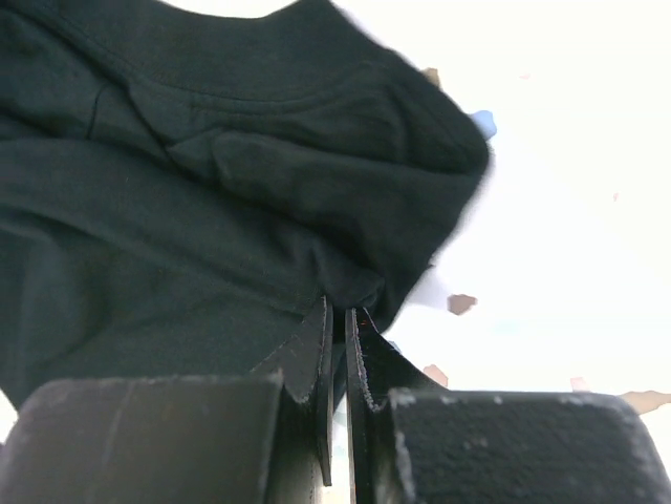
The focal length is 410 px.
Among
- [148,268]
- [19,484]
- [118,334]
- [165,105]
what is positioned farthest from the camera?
[118,334]

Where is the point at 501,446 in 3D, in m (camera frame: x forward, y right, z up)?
(0.029, 0.011, -0.013)

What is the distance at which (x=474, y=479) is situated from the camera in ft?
0.093

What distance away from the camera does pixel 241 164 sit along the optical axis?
155 millimetres

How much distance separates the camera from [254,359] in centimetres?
18.3

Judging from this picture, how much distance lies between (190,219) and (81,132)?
68 mm

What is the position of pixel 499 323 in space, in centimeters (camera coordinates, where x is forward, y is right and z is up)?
(15.2, 5.8, -2.4)

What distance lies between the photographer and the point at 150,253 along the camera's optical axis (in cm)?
17.1

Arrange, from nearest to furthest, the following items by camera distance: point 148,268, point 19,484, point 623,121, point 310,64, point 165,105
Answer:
point 19,484
point 623,121
point 310,64
point 165,105
point 148,268

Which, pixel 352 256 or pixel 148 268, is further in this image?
pixel 148 268

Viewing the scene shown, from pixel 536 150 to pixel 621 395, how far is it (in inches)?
3.71

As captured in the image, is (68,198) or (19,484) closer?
(19,484)

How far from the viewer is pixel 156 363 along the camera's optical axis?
0.206 metres

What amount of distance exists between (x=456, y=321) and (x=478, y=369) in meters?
0.023

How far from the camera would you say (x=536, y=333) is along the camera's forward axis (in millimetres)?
149

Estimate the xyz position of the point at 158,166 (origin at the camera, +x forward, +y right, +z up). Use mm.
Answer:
(170, -77, 38)

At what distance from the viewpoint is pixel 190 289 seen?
7.20 inches

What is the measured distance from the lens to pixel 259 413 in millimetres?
33

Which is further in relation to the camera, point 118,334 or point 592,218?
point 118,334

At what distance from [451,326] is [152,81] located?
0.491ft

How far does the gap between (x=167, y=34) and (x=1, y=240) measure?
14.2 cm

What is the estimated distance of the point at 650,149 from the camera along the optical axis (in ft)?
0.372

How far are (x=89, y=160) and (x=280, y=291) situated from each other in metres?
0.100
